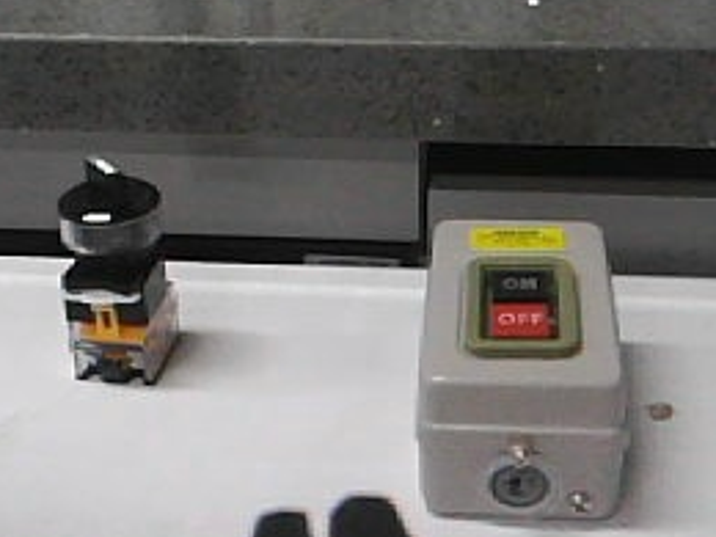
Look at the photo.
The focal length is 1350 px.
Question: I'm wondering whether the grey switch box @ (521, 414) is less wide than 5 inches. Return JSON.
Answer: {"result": true}

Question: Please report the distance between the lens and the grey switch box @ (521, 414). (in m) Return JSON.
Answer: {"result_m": 0.377}

